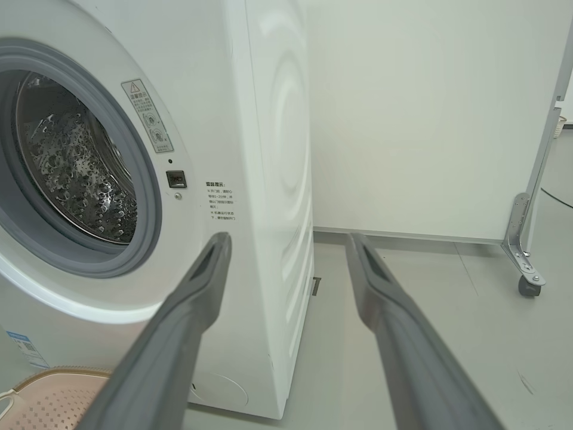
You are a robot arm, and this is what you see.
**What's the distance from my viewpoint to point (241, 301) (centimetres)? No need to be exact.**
roughly 38 cm

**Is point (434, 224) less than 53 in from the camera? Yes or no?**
yes

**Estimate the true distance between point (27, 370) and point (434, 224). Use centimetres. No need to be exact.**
roughly 116 cm

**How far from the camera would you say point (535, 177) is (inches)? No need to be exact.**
roughly 32 in

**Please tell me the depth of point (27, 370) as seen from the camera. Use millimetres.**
roughly 613 mm

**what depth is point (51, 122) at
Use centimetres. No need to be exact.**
roughly 46 cm

